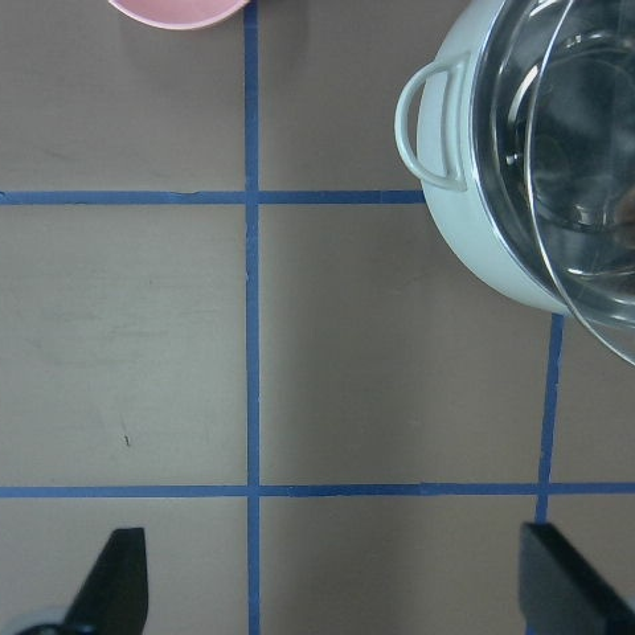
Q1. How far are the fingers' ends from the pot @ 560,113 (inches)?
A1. approximately 14.3 in

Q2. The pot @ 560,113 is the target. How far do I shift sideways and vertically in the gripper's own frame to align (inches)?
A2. 6.9 in to the right, 6.7 in up

